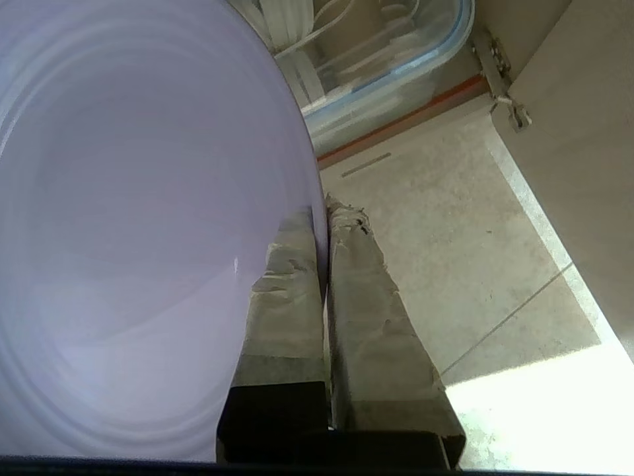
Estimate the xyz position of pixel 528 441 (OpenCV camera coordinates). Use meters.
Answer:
(0.311, 0.302, 0.644)

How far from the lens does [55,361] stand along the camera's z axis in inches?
7.49

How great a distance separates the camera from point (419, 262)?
67.3cm

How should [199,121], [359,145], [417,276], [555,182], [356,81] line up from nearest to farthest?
[199,121] → [356,81] → [555,182] → [359,145] → [417,276]

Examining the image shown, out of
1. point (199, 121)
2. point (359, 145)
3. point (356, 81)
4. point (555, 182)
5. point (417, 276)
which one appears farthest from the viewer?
point (417, 276)

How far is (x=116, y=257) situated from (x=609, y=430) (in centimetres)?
70.8

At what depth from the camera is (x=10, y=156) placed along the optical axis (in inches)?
7.54

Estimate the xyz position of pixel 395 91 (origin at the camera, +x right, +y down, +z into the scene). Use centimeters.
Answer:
(6.7, -12.7, 37.6)

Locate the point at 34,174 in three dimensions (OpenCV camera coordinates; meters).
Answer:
(-0.136, -0.031, 0.193)

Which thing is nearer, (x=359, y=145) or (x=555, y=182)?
(x=555, y=182)

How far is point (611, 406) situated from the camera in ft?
2.02

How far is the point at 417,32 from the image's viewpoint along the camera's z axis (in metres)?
0.36

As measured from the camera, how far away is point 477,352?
657mm

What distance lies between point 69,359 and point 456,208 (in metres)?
0.58

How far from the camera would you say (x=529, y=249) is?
0.63m

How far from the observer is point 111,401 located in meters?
0.18

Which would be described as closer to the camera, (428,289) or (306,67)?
(306,67)

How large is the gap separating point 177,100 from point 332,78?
240 millimetres

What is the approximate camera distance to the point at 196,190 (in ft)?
0.56

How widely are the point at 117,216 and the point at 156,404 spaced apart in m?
0.08

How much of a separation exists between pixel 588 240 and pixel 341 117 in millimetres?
296

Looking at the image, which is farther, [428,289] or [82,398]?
[428,289]

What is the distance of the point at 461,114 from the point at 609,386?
17.00 inches
